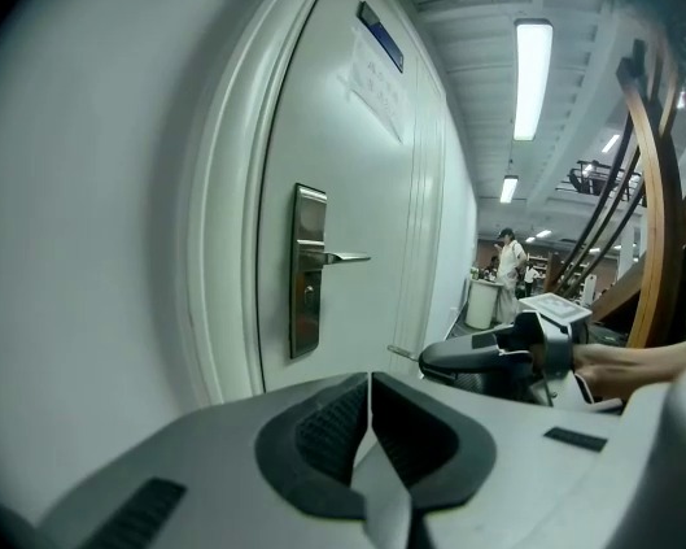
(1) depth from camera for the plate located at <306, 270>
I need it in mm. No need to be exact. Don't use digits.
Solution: three hundred fifty-seven millimetres
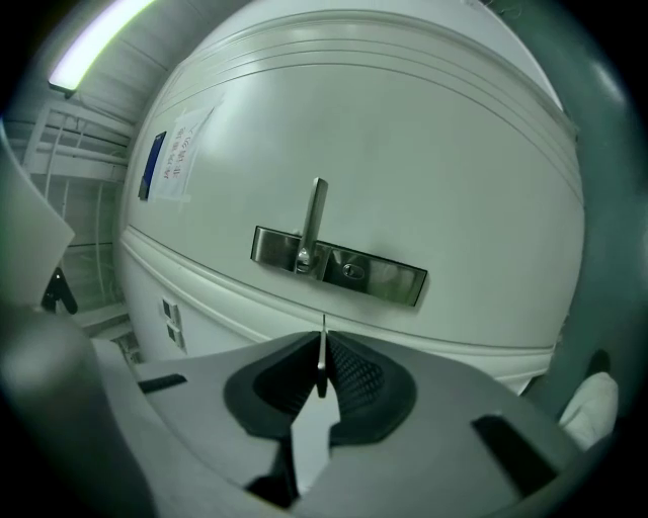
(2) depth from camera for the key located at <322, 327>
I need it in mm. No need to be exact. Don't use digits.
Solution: two hundred eighty-two millimetres
